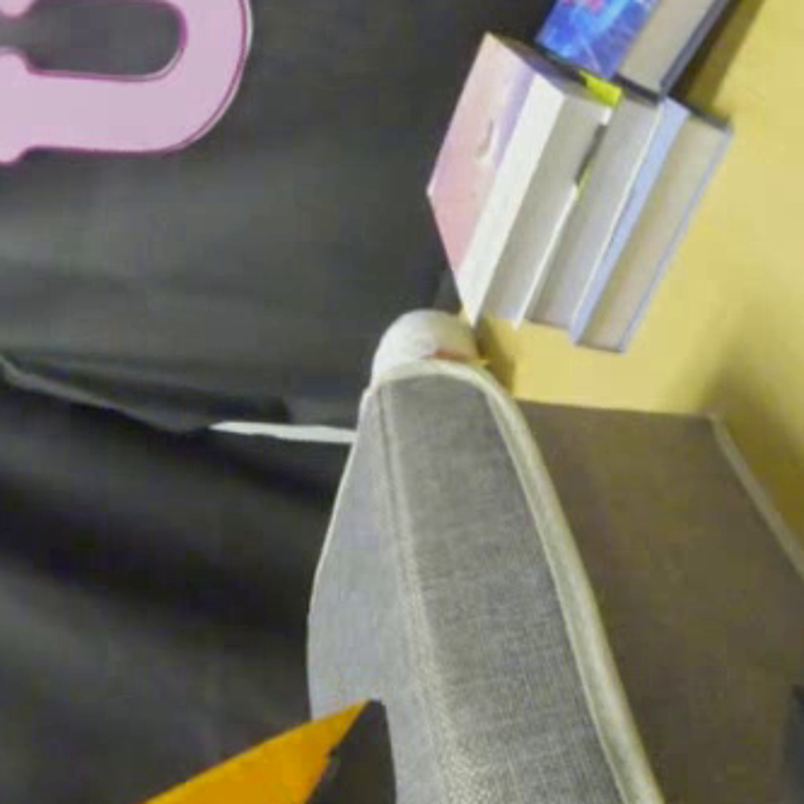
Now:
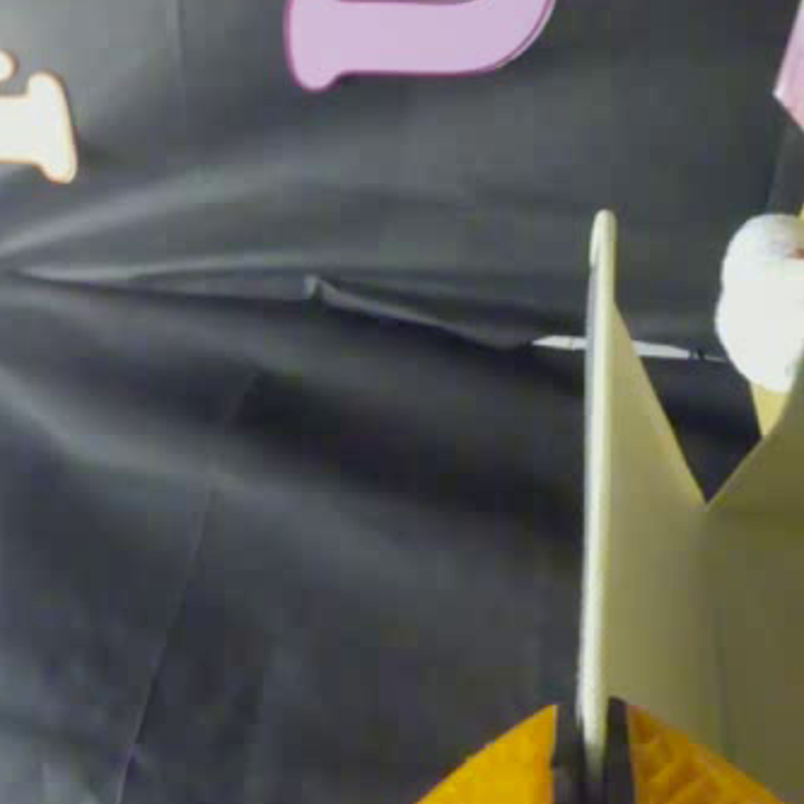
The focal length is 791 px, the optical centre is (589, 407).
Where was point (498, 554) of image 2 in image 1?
[167, 640]
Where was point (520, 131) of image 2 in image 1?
[199, 213]
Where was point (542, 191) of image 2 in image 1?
[215, 276]
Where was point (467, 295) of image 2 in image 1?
[141, 379]
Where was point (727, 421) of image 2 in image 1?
hidden
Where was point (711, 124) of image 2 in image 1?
[384, 213]
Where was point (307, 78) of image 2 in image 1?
out of view
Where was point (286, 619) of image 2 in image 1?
out of view
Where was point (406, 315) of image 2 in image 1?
[80, 393]
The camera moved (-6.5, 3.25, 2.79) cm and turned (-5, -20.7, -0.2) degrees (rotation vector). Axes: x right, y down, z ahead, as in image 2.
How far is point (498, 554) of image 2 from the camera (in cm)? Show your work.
Match in image 1: (167, 640)
Lens distortion: too large to triangulate
Estimated depth ≈ 77.8 cm
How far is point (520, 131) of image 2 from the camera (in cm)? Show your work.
Match in image 1: (199, 213)
Lens distortion: too large to triangulate
Estimated depth ≈ 84.5 cm
